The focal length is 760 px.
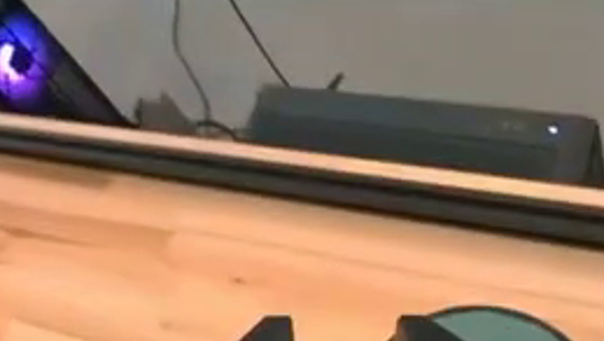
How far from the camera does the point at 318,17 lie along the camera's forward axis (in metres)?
1.945

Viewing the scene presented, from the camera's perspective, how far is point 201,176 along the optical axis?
1.830 ft

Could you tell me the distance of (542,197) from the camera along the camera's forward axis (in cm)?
45.8

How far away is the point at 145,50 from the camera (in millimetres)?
2066

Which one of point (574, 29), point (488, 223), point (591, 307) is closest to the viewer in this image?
point (591, 307)

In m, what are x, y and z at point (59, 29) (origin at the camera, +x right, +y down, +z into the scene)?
(-0.718, -0.414, 2.237)

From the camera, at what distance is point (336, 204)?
517 mm

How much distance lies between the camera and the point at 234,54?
6.418ft

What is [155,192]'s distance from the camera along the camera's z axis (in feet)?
1.894

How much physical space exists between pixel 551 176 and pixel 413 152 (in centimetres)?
16.8

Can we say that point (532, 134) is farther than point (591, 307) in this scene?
Yes

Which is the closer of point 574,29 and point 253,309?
point 253,309

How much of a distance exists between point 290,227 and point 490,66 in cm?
128.3

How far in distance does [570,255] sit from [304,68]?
145.2 cm

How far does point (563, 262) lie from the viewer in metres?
0.446

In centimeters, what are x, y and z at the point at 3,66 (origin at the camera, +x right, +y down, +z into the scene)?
(-49.2, -17.0, 123.8)

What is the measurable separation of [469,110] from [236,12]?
120.6 centimetres

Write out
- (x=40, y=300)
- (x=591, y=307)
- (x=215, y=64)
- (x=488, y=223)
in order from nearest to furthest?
(x=591, y=307), (x=488, y=223), (x=40, y=300), (x=215, y=64)

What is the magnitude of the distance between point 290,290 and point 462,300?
0.112 m

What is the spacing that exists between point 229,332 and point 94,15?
74.91 inches

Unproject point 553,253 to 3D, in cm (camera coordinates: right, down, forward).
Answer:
(15.0, 5.0, 45.2)

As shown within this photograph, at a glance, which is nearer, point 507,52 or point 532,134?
point 532,134

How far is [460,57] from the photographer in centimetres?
173.8
